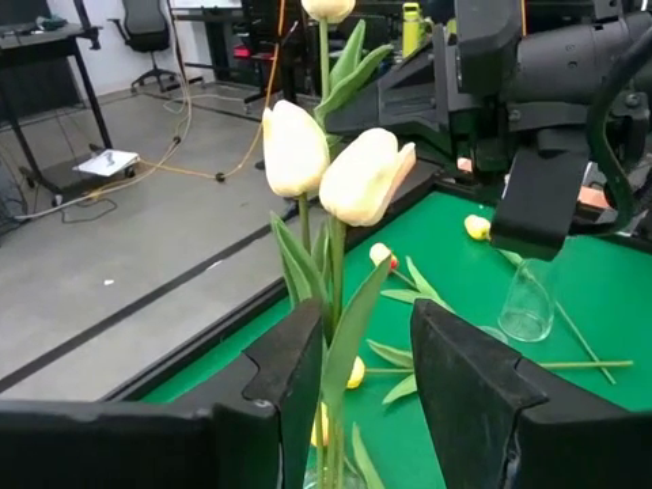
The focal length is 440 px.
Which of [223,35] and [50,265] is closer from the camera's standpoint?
[50,265]

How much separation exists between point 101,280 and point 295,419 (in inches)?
88.53

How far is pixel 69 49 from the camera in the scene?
261.1 centimetres

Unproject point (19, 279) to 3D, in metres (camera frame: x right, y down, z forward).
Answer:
(-1.487, 0.168, 2.091)

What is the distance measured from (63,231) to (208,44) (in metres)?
2.953

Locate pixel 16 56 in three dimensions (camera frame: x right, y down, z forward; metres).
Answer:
(-1.712, -1.042, 2.394)

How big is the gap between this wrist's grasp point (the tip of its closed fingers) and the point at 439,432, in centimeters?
3.3

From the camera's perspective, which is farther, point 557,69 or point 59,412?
point 557,69

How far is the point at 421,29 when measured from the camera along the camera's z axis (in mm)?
2102

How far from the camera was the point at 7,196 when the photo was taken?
2.554 m

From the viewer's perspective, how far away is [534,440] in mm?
53

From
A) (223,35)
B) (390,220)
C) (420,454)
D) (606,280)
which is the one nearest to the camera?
(420,454)

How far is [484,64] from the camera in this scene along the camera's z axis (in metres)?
0.156

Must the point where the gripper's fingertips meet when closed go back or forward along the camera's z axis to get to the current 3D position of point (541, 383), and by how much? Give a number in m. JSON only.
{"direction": "back", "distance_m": 0.043}

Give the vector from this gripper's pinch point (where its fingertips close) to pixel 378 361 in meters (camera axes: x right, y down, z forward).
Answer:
(0.051, 0.114, 0.391)

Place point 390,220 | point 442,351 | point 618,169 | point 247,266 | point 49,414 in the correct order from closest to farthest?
point 49,414
point 442,351
point 618,169
point 390,220
point 247,266

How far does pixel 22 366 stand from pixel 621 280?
1906mm

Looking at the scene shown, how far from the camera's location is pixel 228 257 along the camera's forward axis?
2173 mm

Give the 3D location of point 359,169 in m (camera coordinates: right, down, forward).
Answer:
(0.012, -0.028, 0.162)

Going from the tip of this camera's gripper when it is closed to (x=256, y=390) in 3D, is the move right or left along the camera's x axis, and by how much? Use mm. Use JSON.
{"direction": "left", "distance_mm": 19}

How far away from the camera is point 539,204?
0.195 metres

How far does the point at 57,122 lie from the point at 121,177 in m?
1.332

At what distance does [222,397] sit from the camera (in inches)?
2.39

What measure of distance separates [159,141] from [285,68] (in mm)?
1554

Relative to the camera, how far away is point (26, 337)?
1.760 meters

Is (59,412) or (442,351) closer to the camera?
(59,412)

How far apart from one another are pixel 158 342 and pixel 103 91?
3.877 m
